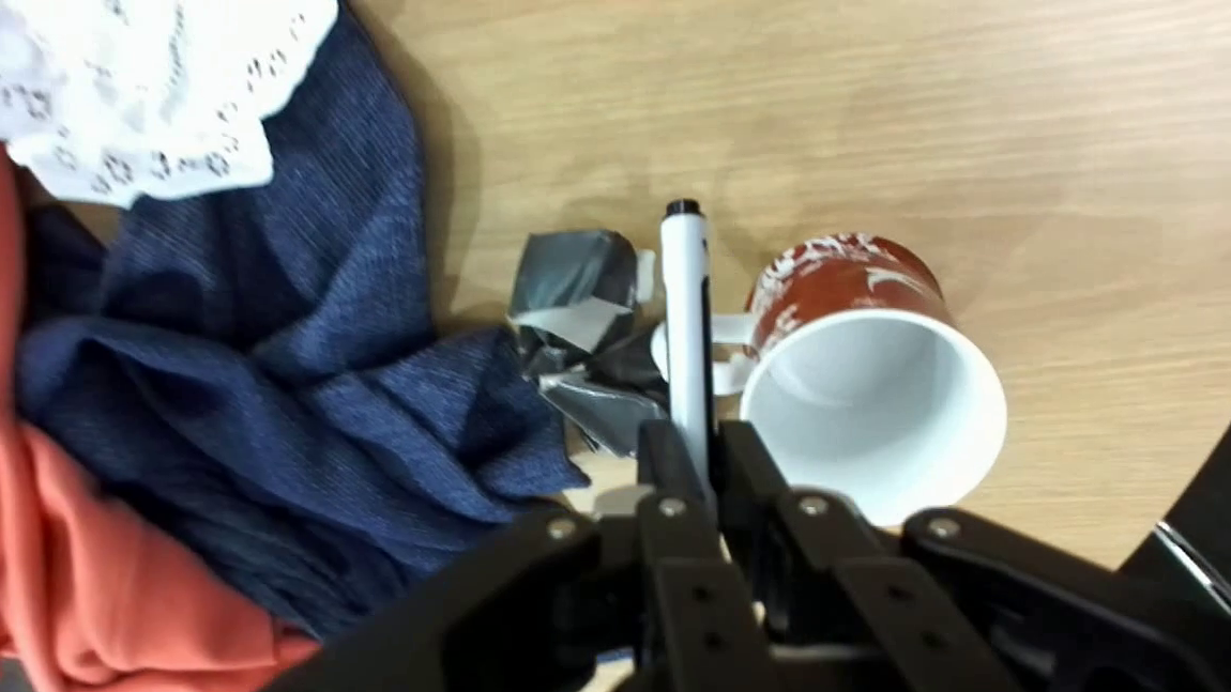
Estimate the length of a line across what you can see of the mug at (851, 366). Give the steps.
Actual size ≈ 12.6 cm
Edges: (768, 267), (962, 498)
Apparent size = √((962 - 768)² + (498 - 267)²) = 302 px
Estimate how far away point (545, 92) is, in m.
0.350
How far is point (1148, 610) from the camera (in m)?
0.101
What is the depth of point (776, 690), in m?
0.079
